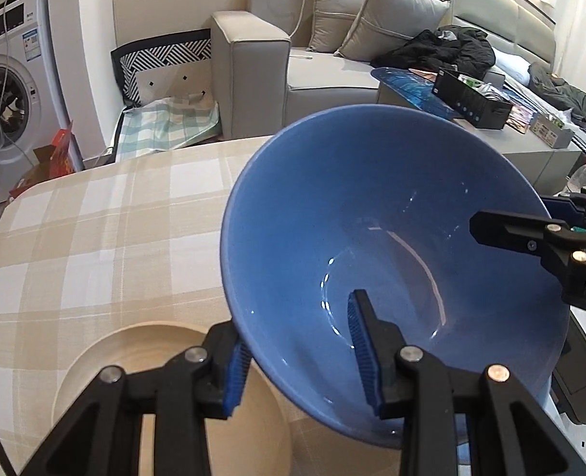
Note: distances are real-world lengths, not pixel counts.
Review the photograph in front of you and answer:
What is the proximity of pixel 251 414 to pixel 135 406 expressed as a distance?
0.580 ft

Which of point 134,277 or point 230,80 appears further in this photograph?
point 230,80

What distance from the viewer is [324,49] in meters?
1.187

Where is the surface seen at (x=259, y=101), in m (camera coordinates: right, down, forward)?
(-0.112, -0.435, 0.866)

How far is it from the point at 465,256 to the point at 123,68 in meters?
1.664

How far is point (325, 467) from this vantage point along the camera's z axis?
7.48 inches

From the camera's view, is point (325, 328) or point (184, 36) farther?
point (184, 36)

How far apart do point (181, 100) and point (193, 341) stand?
4.960 ft

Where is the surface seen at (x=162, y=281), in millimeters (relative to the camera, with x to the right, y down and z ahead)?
(-141, 48, 294)

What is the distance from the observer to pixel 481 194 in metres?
0.152

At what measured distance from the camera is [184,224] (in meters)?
0.348

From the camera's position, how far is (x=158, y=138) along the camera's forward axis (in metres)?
1.155

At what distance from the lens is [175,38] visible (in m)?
1.160

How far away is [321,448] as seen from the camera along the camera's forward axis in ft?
0.662

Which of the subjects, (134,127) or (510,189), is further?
(134,127)

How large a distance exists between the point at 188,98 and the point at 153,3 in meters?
0.594

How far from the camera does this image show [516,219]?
0.110 meters

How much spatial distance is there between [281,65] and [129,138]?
30.41 inches

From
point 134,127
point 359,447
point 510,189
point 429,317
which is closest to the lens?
point 510,189

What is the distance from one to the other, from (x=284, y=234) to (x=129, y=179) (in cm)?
35.9

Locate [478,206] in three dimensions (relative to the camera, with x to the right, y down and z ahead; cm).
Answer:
(11.5, -1.9, 15.6)

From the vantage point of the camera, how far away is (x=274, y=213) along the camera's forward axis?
0.141 meters

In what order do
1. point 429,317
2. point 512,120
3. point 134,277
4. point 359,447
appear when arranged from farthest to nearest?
point 512,120 → point 134,277 → point 359,447 → point 429,317
